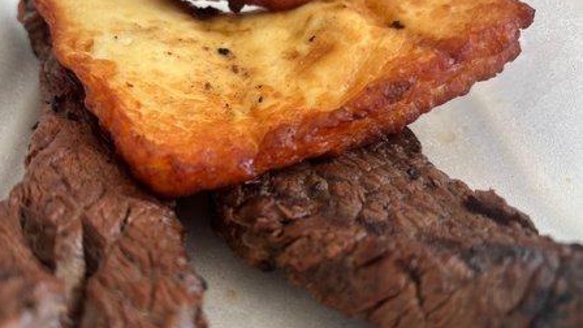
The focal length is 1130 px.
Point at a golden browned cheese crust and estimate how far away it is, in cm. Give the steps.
Position in the image: (268, 67)
Opposite edges: (81, 78), (518, 51)
Span in the image = sqrt((518 - 81)^2 + (78 - 51)^2) = 438 px
True span: about 9.8 cm
Distance from the camera = focal length * true span / span in the image = 1130 * 9.8 / 438 = 25.3 cm
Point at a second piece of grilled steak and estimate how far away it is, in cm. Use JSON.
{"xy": [78, 258], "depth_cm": 21.9}
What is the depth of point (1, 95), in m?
0.306
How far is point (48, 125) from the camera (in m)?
0.256
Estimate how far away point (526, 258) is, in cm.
21.4
